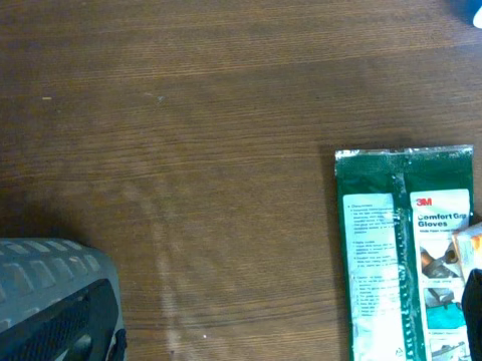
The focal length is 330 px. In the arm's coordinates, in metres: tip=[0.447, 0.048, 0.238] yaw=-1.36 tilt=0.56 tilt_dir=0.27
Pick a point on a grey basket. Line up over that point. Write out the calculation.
Grey basket: at (21, 272)
Spot straight below the gripper: (289, 238)
Gap right in the image ≈ -0.183 m
Gap up in the image ≈ -0.017 m
Image right, in the arm's axes = (cos(yaw), sin(yaw)) = (cos(-1.36), sin(-1.36)) = (0.209, -0.978)
Image up, in the arm's axes = (-sin(yaw), cos(yaw)) = (0.978, 0.209)
Move = gap right × image right + gap up × image up = -0.183 × (0.209, -0.978) + (-0.017) × (0.978, 0.209) = (-0.055, 0.175) m
Target = tip + move = (0.447, 0.048) + (-0.055, 0.175) = (0.392, 0.223) m
Length of the move = √((-0.055)² + 0.175²) = 0.183 m
Lined up already (within 0.02 m)? 0.183 ≥ 0.02, so no
